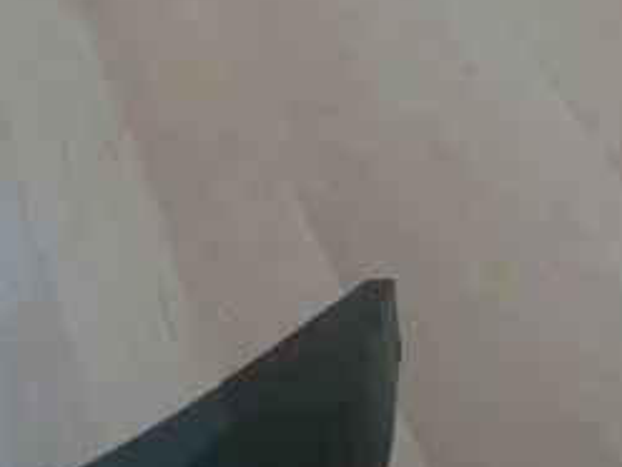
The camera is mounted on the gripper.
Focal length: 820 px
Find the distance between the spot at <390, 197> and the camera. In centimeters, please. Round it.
26 cm
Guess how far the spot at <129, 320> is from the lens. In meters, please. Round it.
0.29 m
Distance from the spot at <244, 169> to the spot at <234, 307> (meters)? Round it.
0.05 m
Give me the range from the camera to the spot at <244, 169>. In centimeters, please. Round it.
29 cm
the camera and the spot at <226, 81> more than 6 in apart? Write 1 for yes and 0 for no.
1
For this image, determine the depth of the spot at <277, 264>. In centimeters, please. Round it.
27 cm
